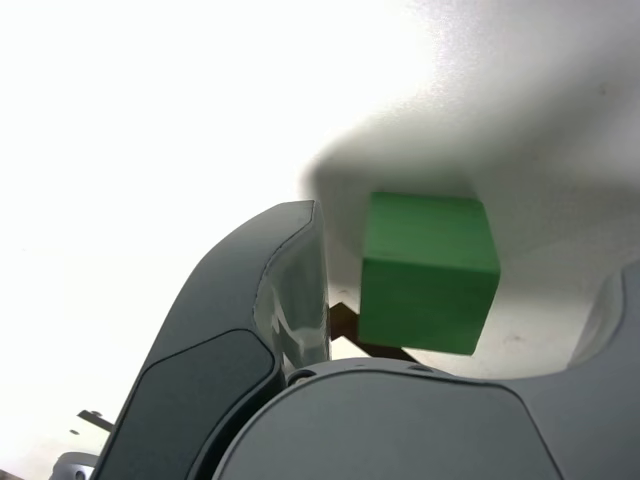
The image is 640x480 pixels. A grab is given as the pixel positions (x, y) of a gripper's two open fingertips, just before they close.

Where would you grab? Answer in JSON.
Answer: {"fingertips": [[338, 245], [506, 259]]}

